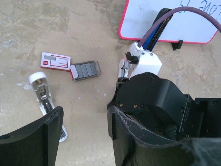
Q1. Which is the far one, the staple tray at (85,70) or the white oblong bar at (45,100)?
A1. Between the white oblong bar at (45,100) and the staple tray at (85,70), the one that lies farther from the camera is the staple tray.

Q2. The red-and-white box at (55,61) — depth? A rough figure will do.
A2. In this image, the depth of the red-and-white box at (55,61) is roughly 36 cm.

